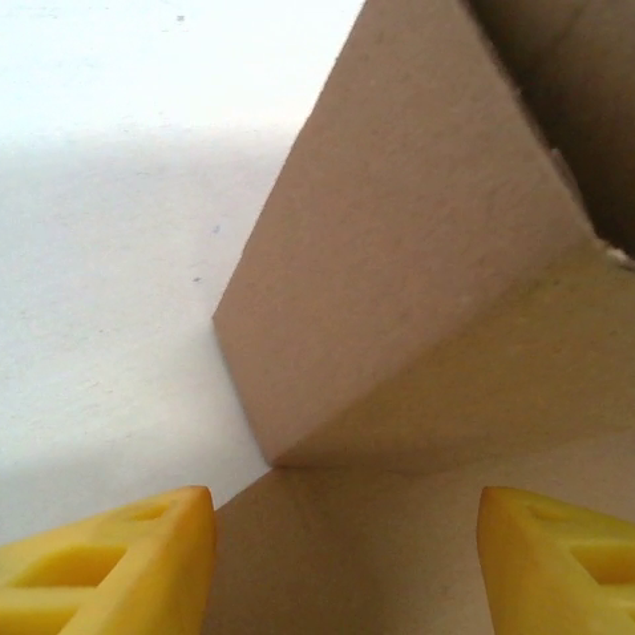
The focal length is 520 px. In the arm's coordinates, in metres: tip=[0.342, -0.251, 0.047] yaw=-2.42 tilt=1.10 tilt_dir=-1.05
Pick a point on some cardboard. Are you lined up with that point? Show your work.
Cardboard: at (330, 551)
Where the gripper would land if it went straight down: (306, 544)
Gap right in the picture: about 0.006 m
Gap up in the picture: about -0.001 m
Picture right, in the arm's axes = (cos(yaw), sin(yaw)) = (cos(-2.42), sin(-2.42)) = (-0.751, -0.661)
Picture up, in the arm's axes = (-sin(yaw), cos(yaw)) = (0.661, -0.751)
Move = gap right * picture right + gap up * picture up = 0.006 * (-0.751, -0.661) + (-0.001) * (0.661, -0.751) = (-0.005, -0.003) m
Goal = tip + move = (0.342, -0.251) + (-0.005, -0.003) = (0.337, -0.254) m
Length of the move = sqrt((-0.005)^2 + (-0.003)^2) = 0.006 m
Lined up (within 0.02 m)? 0.006 < 0.02, so yes
